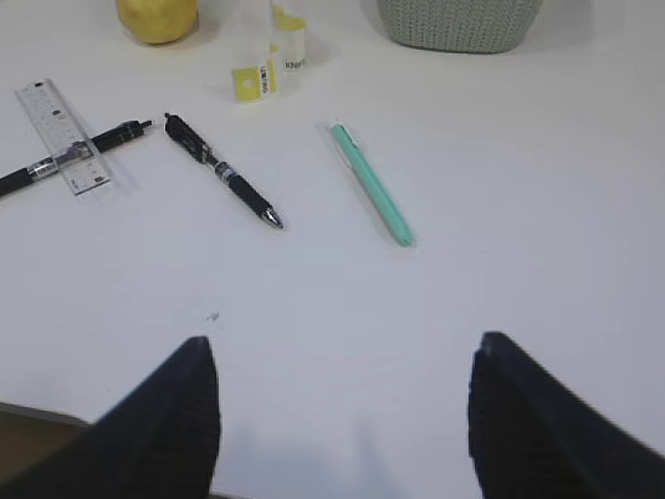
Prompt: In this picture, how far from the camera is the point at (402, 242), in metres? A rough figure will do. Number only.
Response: 0.40

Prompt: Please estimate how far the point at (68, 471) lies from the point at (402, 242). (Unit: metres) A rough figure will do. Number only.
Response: 0.33

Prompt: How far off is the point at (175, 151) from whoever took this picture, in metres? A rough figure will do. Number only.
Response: 0.46

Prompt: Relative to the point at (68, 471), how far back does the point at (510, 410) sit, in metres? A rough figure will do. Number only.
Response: 0.02

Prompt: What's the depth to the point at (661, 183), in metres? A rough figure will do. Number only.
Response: 0.43

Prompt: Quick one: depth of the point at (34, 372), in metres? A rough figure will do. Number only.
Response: 0.36

